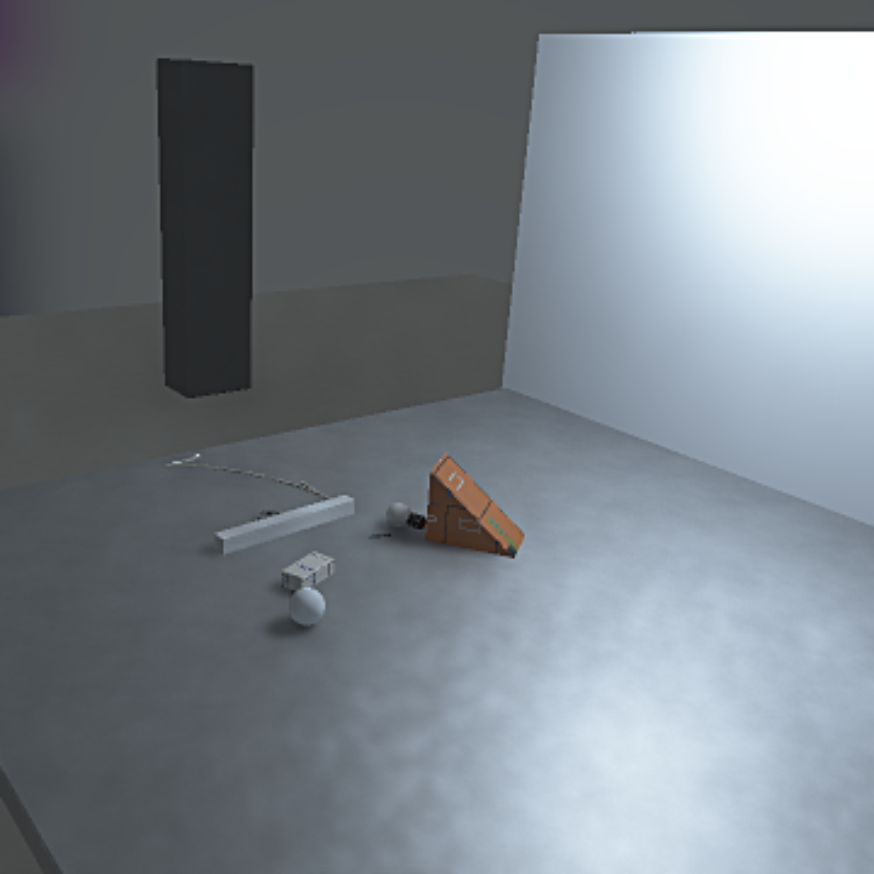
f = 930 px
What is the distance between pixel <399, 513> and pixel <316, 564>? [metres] 0.158
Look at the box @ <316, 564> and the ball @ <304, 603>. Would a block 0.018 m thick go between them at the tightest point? yes
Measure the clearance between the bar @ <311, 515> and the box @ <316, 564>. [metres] 0.078
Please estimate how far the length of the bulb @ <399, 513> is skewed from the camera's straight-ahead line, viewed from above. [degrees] 58
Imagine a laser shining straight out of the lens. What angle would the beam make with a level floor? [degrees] 20
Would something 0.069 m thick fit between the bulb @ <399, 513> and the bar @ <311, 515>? no
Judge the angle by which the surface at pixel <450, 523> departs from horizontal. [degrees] 90
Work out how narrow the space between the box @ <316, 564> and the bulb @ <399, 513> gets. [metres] 0.130
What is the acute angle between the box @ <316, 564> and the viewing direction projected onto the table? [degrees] 28
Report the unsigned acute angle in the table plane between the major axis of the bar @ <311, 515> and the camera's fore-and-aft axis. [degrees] 44
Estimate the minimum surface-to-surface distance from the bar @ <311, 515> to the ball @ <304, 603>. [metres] 0.148
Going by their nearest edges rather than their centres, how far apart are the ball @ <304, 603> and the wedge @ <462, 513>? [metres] 0.211
